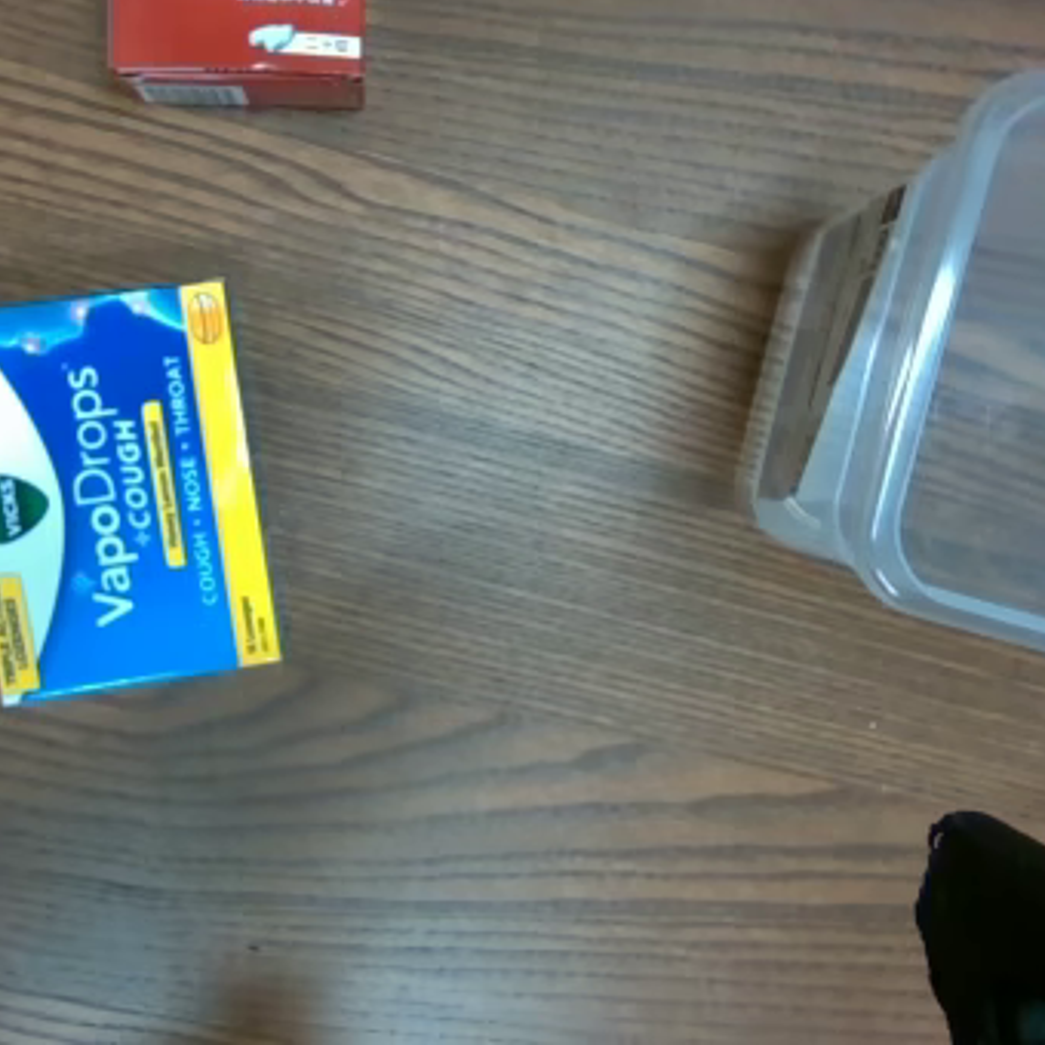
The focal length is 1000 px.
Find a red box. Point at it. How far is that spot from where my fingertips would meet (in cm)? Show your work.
Where the fingertips would meet: at (432, 848), depth ≈ 9.5 cm
Red box: at (238, 10), depth ≈ 27.5 cm
Forward = object depth - fingertip depth = 27.5 - 9.5 = 18.0 cm
Right of the fingertips ≈ -5.6 cm
Down from the fingertips ≈ -16.8 cm
Straight-line distance = √(forward² + right² + down²) = √(18.0² + (-5.6)² + (-16.8)²) = 25.3 cm
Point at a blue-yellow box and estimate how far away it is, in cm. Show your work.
Pixel: (93, 385)
Opposite edges: (79, 299), (139, 685)
Span in pixels = √((139 - 79)² + (685 - 299)²) = 391 px
Physical span ≈ 11.0 cm
Depth = focal length × physical span / span in pixels = 1000 × 11.0 / 391 = 28.1 cm
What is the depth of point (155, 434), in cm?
28.2
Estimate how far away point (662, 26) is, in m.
0.320
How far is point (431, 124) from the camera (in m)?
0.314
